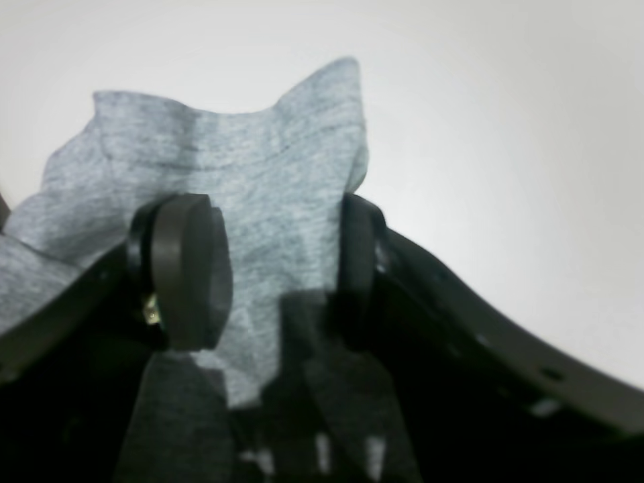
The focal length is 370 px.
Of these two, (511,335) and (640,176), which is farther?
(640,176)

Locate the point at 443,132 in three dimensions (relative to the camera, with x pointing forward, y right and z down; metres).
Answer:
(0.141, 0.044, -0.040)

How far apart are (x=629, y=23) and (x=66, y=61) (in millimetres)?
218

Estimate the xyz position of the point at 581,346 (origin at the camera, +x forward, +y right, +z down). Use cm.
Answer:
(13.4, 8.9, 3.6)

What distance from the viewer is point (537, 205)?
138mm

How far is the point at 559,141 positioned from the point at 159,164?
0.138 metres

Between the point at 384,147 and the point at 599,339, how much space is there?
3.92 inches

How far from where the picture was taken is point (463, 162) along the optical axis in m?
0.140

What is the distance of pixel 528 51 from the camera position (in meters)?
0.140

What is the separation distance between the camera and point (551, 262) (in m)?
0.136

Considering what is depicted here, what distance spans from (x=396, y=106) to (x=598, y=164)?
0.240 ft

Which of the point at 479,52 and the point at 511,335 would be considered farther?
the point at 479,52

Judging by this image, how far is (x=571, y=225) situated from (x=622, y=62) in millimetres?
61

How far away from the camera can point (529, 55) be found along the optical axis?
0.140 meters

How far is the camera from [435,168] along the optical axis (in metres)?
0.140

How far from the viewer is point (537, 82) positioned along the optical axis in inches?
5.50

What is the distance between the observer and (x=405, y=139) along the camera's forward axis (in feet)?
0.463

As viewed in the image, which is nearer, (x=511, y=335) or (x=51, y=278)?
(x=511, y=335)

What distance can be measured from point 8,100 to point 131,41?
0.198ft

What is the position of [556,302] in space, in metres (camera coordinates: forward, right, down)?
(0.135, 0.081, 0.021)

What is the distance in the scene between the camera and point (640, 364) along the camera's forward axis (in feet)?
0.435
